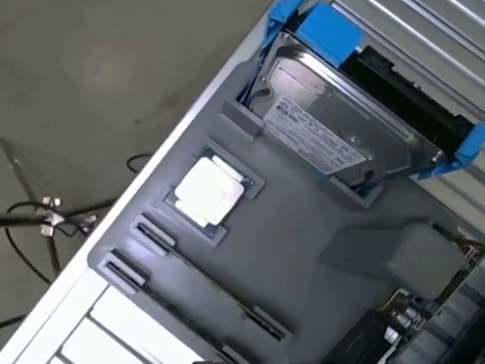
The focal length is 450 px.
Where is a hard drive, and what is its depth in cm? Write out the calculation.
Position in the image: (320, 115)
Edge pixels: (261, 70), (398, 176)
Size in pixels = sqrt((398 - 261)^2 + (176 - 70)^2) = 173 px
Actual size: about 9.8 cm
Distance from the camera = focal length * actual size / size in pixels = 450 * 9.8 / 173 = 25.5 cm
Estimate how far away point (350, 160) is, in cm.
27.2
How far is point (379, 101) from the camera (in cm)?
20.5
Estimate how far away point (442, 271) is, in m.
0.211
